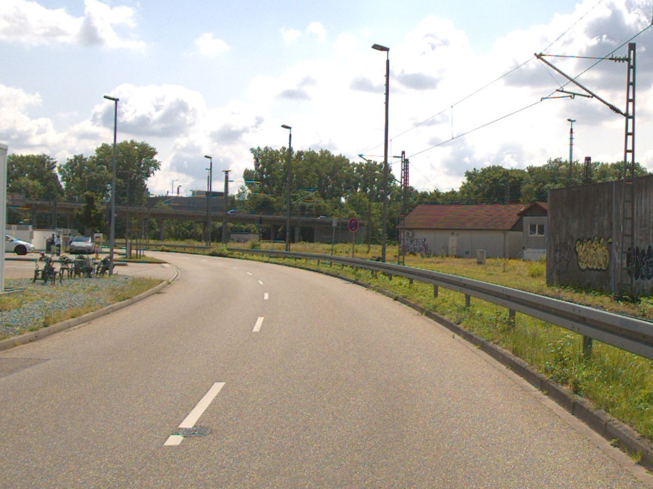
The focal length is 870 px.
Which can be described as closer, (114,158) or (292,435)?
(292,435)

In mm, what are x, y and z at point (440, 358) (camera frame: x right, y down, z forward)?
(1539, 1464, 11683)

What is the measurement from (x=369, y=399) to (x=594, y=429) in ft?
7.68

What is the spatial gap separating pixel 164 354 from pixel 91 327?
4901mm

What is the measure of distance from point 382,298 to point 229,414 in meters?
16.8

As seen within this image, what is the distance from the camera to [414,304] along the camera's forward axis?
21.2 metres

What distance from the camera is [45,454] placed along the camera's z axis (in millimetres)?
6566

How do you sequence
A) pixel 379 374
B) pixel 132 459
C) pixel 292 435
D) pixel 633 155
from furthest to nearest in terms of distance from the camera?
pixel 633 155
pixel 379 374
pixel 292 435
pixel 132 459

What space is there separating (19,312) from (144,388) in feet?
28.6

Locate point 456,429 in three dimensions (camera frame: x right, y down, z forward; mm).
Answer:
(1085, 1472, 7224)

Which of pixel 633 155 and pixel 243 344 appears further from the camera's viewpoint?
pixel 633 155

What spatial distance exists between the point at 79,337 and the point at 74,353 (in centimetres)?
247

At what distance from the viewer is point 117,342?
14.2m

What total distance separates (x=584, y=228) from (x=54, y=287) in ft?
66.0

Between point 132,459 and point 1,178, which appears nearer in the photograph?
point 132,459

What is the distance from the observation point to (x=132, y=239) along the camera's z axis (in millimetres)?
62453

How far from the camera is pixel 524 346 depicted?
11.0 m

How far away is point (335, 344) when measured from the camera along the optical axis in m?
13.5

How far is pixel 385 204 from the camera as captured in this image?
4032 cm

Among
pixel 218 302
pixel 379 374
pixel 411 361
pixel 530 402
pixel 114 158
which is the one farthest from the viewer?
pixel 114 158

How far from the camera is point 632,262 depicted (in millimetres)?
26539

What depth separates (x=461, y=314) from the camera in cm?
1581

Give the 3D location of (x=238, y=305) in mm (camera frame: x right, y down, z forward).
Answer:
(-2177, 1454, 21942)
